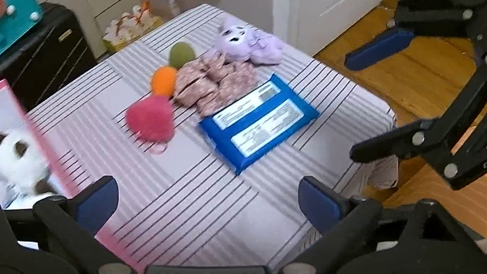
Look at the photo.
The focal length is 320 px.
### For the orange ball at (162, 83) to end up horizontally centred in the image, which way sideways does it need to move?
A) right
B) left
A) right

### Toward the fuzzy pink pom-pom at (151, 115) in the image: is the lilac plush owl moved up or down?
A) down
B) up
A) down

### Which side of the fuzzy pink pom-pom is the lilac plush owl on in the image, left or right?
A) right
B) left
A) right

